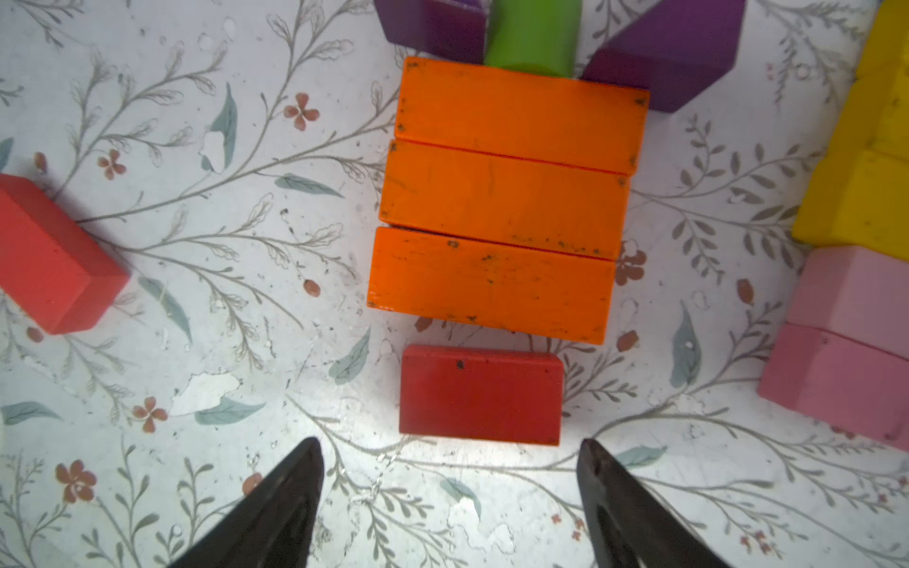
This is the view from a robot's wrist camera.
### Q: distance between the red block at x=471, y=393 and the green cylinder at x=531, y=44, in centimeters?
11.9

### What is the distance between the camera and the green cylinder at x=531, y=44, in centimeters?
11.2

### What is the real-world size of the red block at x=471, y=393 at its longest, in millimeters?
60

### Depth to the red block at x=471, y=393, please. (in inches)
4.7

